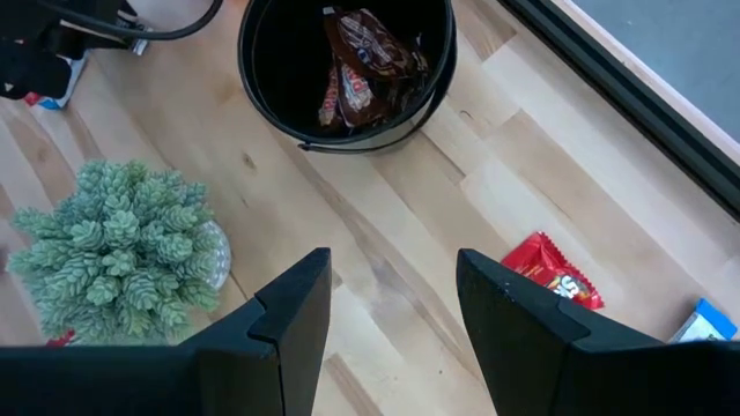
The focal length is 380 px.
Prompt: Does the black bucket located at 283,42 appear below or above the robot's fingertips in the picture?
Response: The black bucket located at 283,42 appears above the robot's fingertips in the picture.

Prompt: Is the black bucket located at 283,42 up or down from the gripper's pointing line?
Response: In gripper coordinates, pointing straight at the black bucket located at 283,42 requires the gripper to move up.

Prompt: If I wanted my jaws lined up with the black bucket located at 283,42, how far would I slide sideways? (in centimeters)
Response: The side-to-side move that centers the gripper on the black bucket located at 283,42 is 7.7 cm to the left.

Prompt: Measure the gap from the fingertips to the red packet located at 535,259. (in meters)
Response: Measured at the fingertips, my distance to the red packet located at 535,259 is 0.233 m.

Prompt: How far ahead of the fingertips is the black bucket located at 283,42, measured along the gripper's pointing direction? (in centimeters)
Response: Counting only the direction the gripper points, the black bucket located at 283,42 is ahead of the jaw tips by 22.5 cm.

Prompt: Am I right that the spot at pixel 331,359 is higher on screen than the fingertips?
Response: No.

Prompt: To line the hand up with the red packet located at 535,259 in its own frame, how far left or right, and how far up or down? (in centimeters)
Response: To line the gripper up with the red packet located at 535,259 in its own frame, it should move 12.5 cm to the right and 9.2 cm down.

